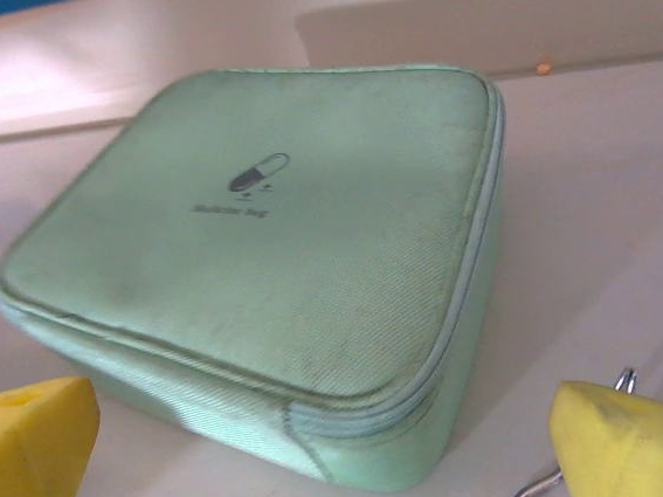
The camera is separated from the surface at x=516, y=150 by 357 mm.
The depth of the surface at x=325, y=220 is 224 mm.
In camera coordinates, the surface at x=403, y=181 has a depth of 229 mm.
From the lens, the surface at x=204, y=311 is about 204 mm away.
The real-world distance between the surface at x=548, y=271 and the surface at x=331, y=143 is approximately 153 mm.
